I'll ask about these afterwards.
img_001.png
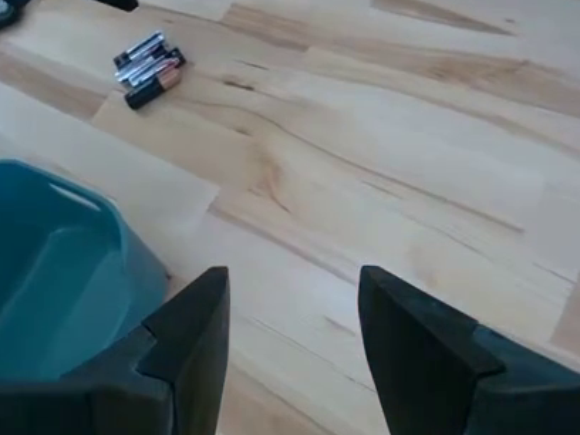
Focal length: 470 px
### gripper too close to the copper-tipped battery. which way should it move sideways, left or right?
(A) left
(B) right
B

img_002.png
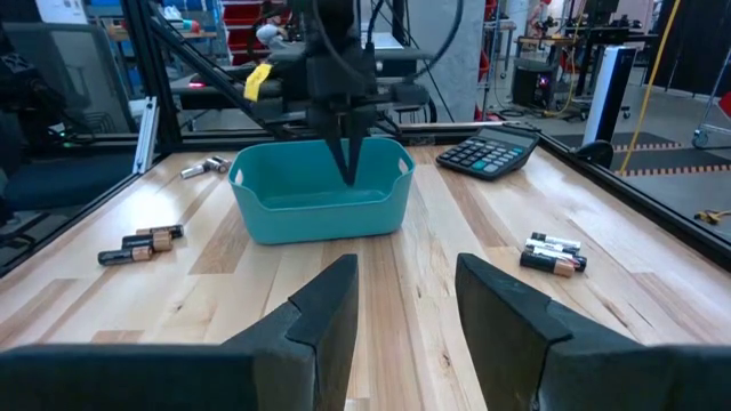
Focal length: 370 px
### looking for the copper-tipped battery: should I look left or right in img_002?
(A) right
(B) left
B

